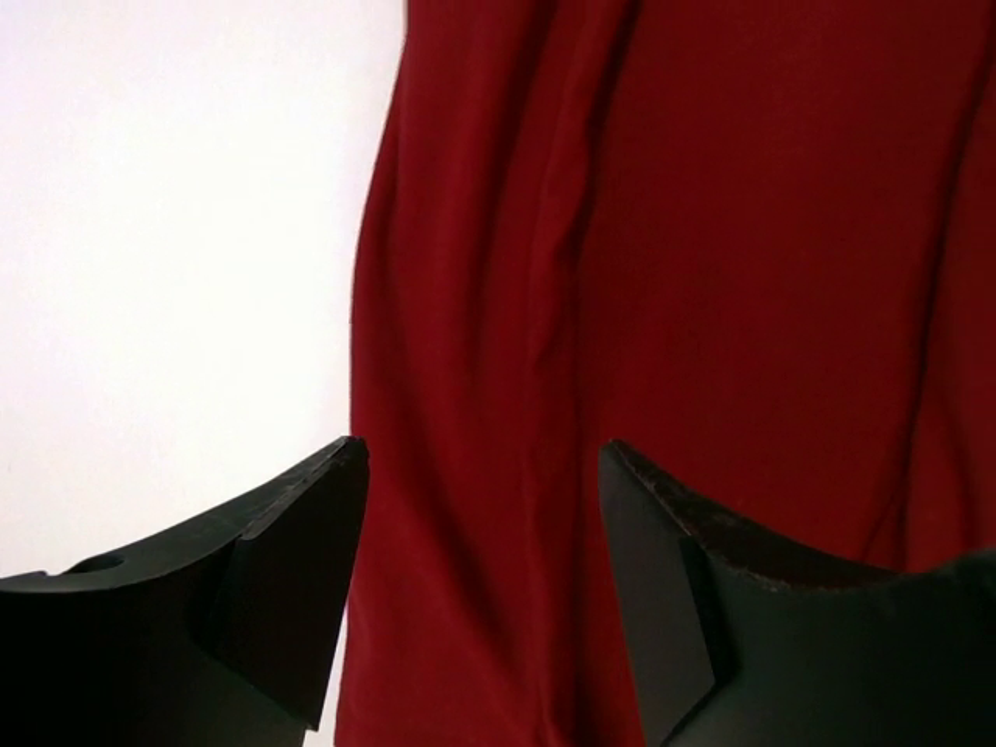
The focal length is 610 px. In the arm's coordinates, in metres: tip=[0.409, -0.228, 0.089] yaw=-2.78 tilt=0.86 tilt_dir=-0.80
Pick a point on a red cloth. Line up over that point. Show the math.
Red cloth: at (690, 229)
Spot straight below the gripper: (562, 410)
Error right in the picture ≈ 0.040 m
Error up in the picture ≈ 0.058 m
Picture right, in the arm's axes = (cos(yaw), sin(yaw)) = (cos(-2.78), sin(-2.78)) = (-0.935, -0.354)
Picture up, in the arm's axes = (-sin(yaw), cos(yaw)) = (0.354, -0.935)
Move = error right * picture right + error up * picture up = 0.040 * (-0.935, -0.354) + 0.058 * (0.354, -0.935) = (-0.017, -0.068) m
Target = tip + move = (0.409, -0.228) + (-0.017, -0.068) = (0.392, -0.296) m
Length of the move = sqrt((-0.017)^2 + (-0.068)^2) = 0.070 m
Lined up to begin with (within 0.02 m)? 0.070 >= 0.02, so no
